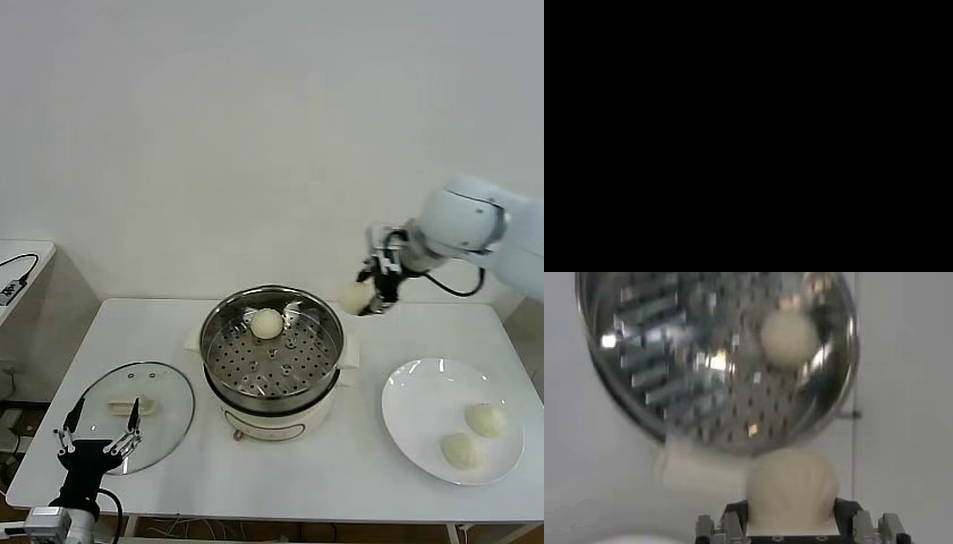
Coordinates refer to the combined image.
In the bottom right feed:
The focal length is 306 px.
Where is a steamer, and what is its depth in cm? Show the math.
Position in the image: (666, 364)
Edges: (591, 359), (857, 359)
Apparent size = 857 - 591 = 266 px
Actual size: about 28.7 cm
Distance = focal length * actual size / apparent size = 306 * 28.7 / 266 = 33.0 cm
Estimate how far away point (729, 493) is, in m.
0.310
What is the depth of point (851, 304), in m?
0.373
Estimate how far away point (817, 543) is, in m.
0.158
